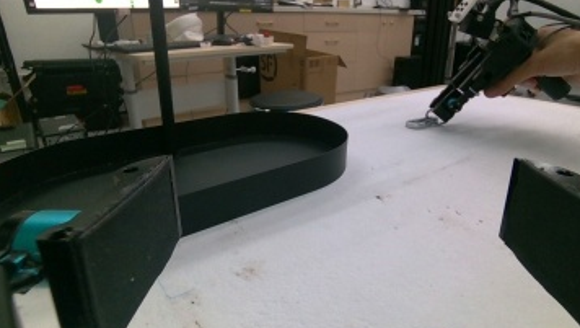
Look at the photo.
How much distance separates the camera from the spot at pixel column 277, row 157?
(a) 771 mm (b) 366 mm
b
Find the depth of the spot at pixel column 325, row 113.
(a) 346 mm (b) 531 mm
b
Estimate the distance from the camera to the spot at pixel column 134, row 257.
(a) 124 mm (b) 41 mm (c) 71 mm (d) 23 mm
c
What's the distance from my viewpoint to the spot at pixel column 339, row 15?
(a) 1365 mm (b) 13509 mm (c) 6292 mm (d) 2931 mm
d
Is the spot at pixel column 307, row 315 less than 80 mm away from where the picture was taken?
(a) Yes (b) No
b
